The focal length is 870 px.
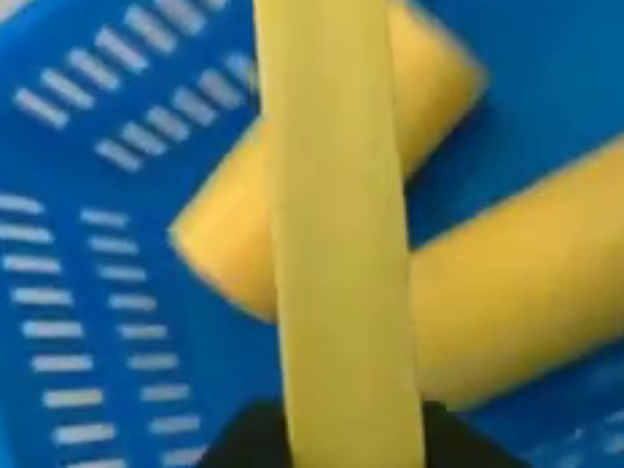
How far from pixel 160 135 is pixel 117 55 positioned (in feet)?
0.084

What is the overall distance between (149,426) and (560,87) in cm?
10.2

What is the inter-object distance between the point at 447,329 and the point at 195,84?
74 millimetres

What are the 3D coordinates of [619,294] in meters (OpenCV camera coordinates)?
(0.048, 0.010, 0.137)

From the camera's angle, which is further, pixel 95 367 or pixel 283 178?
pixel 95 367

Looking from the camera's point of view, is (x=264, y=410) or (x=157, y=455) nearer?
(x=264, y=410)

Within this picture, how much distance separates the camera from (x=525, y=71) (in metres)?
0.170

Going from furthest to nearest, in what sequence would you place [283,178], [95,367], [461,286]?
[95,367], [461,286], [283,178]

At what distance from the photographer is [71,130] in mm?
179

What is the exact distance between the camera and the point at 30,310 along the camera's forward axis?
160 mm

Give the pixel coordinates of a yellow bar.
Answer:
(329, 186)

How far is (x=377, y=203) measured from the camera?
0.090 meters

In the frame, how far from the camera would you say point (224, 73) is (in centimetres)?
17.8

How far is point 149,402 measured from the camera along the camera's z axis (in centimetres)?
17.2

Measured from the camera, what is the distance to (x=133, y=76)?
0.172 meters

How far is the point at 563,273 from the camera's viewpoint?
0.451ft

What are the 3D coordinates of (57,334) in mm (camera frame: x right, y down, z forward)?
(-48, 19, 162)

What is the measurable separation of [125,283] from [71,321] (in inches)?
0.74
